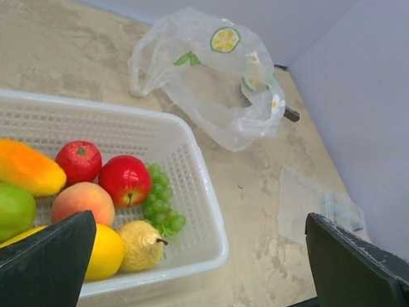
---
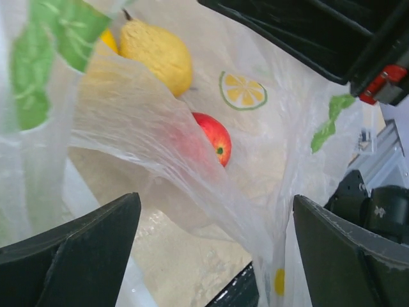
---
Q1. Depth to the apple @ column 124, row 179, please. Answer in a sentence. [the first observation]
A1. The scene depth at the apple @ column 124, row 179 is 51.3 centimetres.

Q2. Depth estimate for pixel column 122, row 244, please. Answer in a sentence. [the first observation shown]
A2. The photo places pixel column 122, row 244 at a depth of 44.7 centimetres.

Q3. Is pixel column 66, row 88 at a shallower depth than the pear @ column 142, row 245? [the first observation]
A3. No

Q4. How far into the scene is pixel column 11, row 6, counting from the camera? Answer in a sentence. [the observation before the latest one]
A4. Judging by eye, pixel column 11, row 6 is 67.0 centimetres from the camera.

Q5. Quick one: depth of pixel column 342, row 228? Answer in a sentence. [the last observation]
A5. Pixel column 342, row 228 sits 9.1 centimetres from the camera.

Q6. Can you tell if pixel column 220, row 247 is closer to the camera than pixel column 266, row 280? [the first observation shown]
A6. Yes

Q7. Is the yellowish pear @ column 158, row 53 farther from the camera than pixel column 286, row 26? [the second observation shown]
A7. Yes

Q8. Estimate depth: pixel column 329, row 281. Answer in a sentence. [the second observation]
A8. The range from the camera to pixel column 329, row 281 is 9.3 centimetres.

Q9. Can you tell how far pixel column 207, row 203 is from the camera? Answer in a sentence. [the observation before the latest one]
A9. From the lens, pixel column 207, row 203 is about 54.8 centimetres away.

